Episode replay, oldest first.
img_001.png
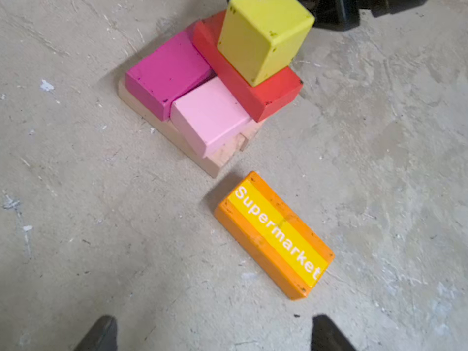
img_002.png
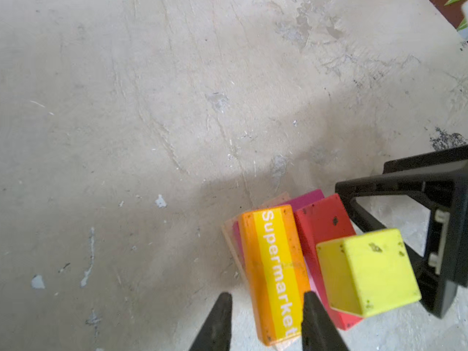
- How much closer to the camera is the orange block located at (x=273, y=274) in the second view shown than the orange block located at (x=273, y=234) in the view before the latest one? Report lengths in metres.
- 0.046 metres.
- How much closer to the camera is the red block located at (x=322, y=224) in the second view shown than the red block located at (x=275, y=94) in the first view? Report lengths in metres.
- 0.032 metres.
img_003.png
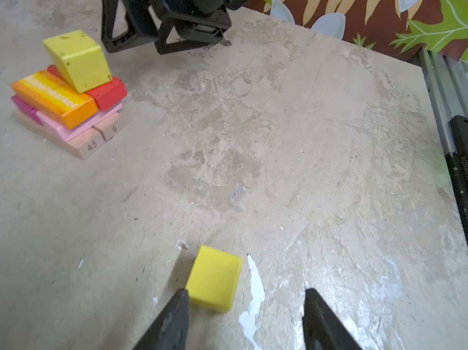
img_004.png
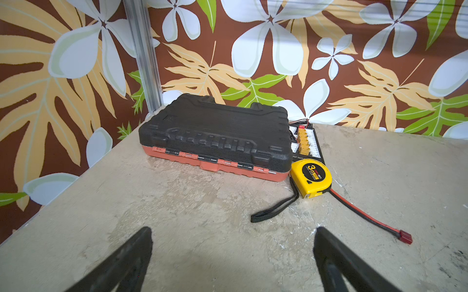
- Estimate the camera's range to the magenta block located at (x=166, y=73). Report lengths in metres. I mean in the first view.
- Around 0.177 metres.
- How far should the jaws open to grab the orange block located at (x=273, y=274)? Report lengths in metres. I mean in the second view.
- Around 0.030 metres.
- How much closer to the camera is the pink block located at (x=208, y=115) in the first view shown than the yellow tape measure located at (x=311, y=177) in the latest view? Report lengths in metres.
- 0.090 metres.
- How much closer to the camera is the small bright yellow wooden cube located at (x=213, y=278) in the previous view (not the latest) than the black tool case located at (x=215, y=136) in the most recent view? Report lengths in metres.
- 0.133 metres.
